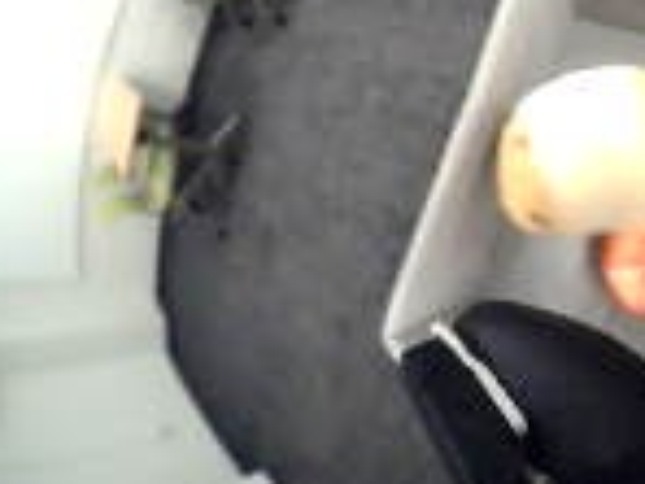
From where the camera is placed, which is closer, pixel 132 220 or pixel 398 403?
pixel 398 403

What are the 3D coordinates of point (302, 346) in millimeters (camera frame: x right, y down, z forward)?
(-101, 502, 1627)

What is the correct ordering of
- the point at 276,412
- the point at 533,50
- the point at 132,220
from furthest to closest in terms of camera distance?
the point at 132,220 → the point at 276,412 → the point at 533,50

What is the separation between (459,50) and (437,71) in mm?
115

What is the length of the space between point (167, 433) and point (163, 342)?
0.843 metres

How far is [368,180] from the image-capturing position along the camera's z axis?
4.341ft

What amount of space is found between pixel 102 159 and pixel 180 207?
0.784 m

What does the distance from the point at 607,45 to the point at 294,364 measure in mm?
1719

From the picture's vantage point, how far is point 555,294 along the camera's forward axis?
261mm

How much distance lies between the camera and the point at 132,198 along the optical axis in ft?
6.693

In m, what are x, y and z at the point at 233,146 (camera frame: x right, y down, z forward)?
(-0.542, -0.552, 1.948)

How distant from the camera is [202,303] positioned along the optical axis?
2258 mm

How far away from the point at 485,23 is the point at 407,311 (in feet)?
3.844

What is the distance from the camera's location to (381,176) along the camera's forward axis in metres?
1.280

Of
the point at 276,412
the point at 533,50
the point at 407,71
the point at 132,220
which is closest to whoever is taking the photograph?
the point at 533,50

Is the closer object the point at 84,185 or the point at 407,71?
the point at 407,71

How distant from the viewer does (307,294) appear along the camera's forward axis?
158.8 cm

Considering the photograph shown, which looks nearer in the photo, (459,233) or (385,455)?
(459,233)

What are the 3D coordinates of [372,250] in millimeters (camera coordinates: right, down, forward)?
(195, 37, 1328)

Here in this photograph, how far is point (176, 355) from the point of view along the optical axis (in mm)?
2629

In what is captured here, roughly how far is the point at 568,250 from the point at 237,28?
7.684ft

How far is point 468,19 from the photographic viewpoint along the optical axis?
3.199ft

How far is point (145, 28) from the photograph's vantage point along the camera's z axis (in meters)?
1.921
